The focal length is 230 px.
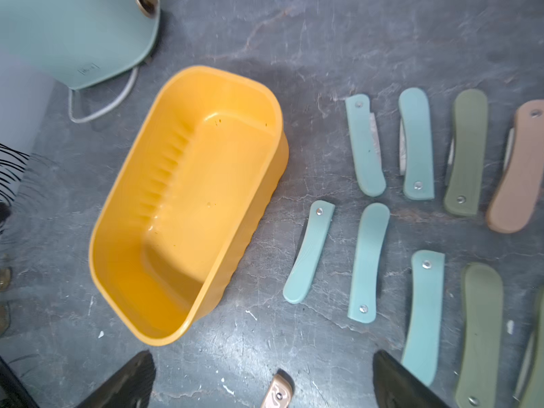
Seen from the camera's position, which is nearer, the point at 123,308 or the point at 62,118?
the point at 123,308

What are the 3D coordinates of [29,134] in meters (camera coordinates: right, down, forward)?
(-0.566, -0.150, 0.510)

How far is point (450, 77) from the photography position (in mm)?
218

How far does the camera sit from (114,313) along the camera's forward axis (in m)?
0.319

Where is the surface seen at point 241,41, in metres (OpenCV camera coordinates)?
(-0.044, -0.215, 0.323)

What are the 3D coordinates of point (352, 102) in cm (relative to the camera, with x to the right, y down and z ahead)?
(8.2, -9.7, 23.8)

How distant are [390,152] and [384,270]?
10.4 cm

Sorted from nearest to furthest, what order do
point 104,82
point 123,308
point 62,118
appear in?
point 123,308
point 104,82
point 62,118

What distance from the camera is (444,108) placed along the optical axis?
0.215 metres

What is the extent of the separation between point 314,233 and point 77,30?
1.457 feet

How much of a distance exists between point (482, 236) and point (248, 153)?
0.234 metres

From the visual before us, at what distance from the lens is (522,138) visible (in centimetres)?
18.5

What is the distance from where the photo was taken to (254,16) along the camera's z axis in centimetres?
32.2

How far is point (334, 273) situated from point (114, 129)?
0.423 metres

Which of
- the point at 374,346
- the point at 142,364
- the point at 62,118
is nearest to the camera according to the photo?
the point at 142,364

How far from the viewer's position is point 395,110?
230mm

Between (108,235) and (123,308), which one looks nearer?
(123,308)

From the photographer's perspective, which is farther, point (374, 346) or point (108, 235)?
point (108, 235)

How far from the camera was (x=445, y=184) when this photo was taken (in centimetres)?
20.2

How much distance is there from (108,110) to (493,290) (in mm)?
565

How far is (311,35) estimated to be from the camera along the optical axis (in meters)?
0.283

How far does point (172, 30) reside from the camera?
1.245 feet

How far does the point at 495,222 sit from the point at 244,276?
225 millimetres
